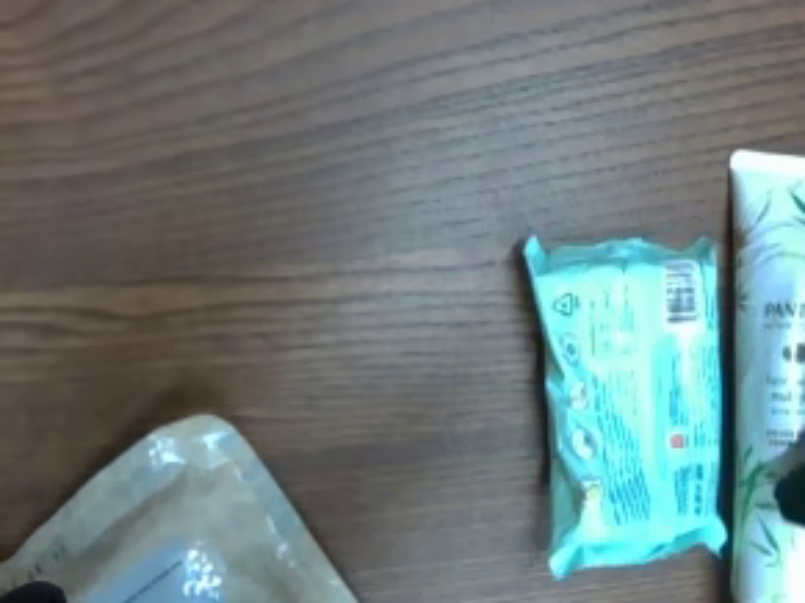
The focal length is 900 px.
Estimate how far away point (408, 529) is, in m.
0.36
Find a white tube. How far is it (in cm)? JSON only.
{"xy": [784, 402], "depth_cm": 34.6}
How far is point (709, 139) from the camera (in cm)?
38.0
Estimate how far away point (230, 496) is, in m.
0.33
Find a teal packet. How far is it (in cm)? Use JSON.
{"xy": [632, 402], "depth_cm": 35.0}
